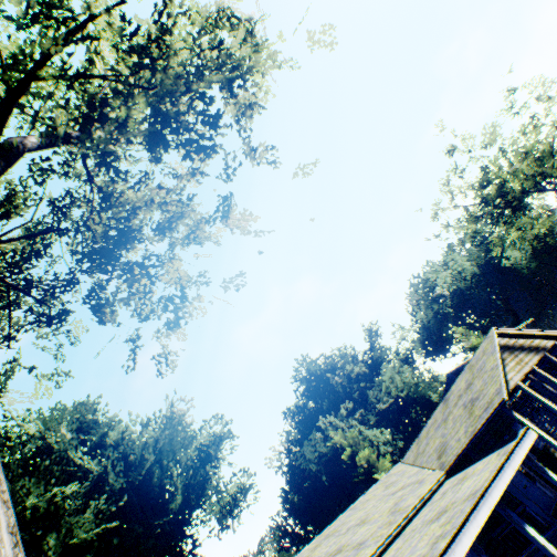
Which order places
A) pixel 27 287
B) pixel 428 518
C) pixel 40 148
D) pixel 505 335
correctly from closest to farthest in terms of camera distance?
pixel 40 148, pixel 27 287, pixel 428 518, pixel 505 335

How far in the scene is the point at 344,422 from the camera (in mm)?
47375

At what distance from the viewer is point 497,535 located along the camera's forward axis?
1447cm

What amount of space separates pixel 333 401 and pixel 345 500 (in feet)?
40.1

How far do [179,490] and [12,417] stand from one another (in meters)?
17.5

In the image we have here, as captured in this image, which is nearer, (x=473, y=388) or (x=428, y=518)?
(x=428, y=518)

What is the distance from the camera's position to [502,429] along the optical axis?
66.8 ft

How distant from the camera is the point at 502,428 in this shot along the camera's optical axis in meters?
20.4

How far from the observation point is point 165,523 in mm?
36501

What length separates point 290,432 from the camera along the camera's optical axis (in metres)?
62.8

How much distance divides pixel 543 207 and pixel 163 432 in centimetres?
8684

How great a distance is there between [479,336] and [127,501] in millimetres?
62372

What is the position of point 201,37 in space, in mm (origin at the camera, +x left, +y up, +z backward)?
(1713, 5351, -7720)

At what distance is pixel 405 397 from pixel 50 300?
44.4 metres

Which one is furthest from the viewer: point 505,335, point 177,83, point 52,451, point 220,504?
point 220,504

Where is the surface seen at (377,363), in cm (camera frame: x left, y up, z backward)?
(-1560, -1339, -5677)

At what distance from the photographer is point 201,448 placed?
3759 cm

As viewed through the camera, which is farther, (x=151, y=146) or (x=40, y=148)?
(x=40, y=148)

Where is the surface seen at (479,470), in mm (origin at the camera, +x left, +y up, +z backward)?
(-6597, -6320, -11936)

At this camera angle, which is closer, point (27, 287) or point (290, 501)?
point (27, 287)

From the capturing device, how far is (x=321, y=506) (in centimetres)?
4658

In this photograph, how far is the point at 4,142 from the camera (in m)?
5.38

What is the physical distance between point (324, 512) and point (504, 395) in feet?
132
